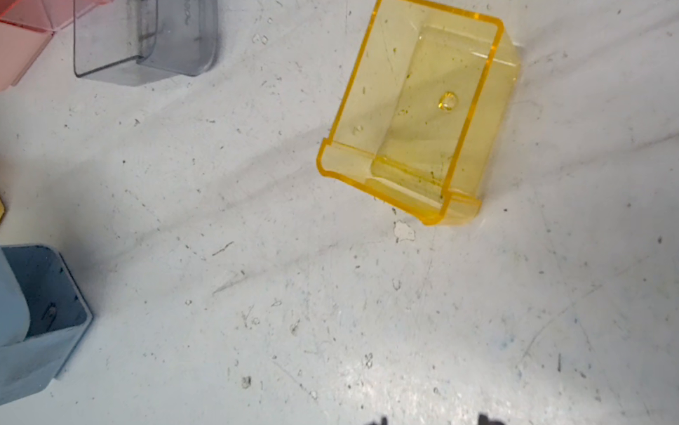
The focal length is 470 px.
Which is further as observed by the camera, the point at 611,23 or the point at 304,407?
the point at 304,407

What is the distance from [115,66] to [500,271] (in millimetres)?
178

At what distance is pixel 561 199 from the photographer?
5.71 inches

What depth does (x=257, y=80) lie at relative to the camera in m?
0.217

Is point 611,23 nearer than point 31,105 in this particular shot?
Yes

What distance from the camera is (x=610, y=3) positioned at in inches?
5.31

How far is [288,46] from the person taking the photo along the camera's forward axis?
8.18 inches

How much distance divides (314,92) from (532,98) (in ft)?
0.299

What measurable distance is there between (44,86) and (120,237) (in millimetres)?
104

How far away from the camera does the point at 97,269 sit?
0.276 metres

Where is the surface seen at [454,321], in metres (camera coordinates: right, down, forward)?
(0.042, 0.036, 0.166)

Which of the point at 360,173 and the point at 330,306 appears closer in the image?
the point at 360,173

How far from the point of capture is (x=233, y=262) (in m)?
0.224

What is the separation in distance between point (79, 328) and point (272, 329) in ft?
0.374

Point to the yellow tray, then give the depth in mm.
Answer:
(418, 107), 173 mm

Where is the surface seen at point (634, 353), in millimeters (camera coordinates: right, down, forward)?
(91, 41, 133)

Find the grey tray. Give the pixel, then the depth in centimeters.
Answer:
(149, 5), 21.7 centimeters

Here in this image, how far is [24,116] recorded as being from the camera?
0.313m

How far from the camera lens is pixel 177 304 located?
243 millimetres
